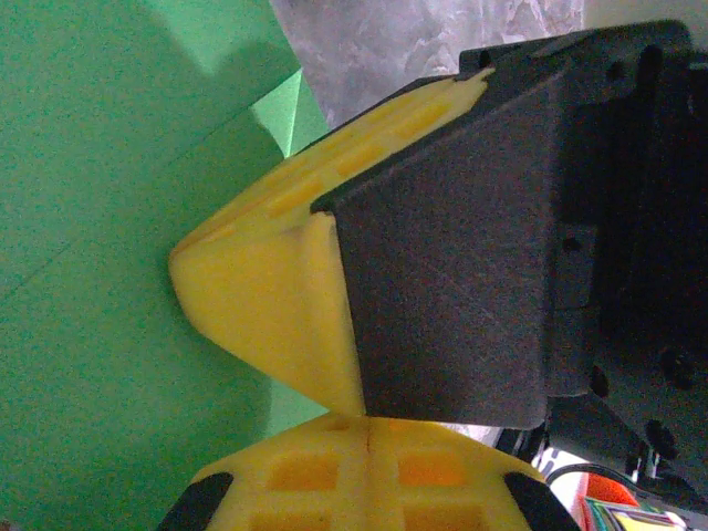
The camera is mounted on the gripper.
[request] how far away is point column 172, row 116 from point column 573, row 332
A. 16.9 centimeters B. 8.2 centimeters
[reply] B
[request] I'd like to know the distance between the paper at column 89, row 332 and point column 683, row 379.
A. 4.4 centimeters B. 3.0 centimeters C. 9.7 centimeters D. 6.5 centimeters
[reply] C
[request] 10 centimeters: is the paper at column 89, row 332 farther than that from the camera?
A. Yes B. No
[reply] B
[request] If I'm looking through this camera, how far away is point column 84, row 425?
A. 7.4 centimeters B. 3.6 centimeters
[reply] A
